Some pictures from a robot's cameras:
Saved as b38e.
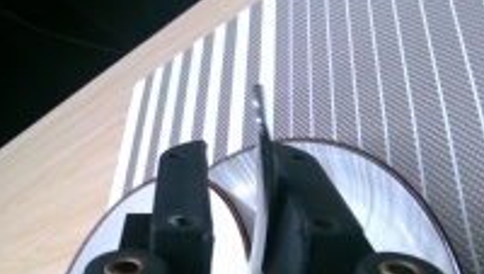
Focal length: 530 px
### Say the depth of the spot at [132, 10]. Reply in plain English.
The spot at [132, 10] appears at a camera distance of 165.8 cm.

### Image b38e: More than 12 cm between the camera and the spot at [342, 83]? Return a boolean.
true

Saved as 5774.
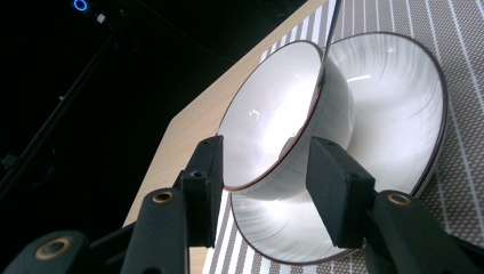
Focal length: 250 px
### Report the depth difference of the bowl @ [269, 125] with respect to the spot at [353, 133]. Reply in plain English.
Along the optical axis, the bowl @ [269, 125] is offset behind the spot at [353, 133] by 3.7 cm.

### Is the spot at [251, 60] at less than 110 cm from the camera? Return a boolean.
true

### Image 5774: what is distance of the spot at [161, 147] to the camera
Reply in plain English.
The estimated depth of the spot at [161, 147] from the camera is 75.3 cm.

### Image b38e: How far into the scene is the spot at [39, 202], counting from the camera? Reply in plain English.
Relative to the camera, the spot at [39, 202] sits at a depth of 46.6 cm.

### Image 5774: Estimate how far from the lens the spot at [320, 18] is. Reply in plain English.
The camera sees the spot at [320, 18] at a depth of 33.3 cm.

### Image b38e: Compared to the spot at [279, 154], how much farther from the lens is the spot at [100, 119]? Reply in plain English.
Depth-wise, the spot at [100, 119] exceeds the spot at [279, 154] by 35.5 cm.

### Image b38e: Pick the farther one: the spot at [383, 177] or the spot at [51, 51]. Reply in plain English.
Checking the spot at [383, 177] against the spot at [51, 51], the farther from the camera turns out to be the spot at [51, 51].

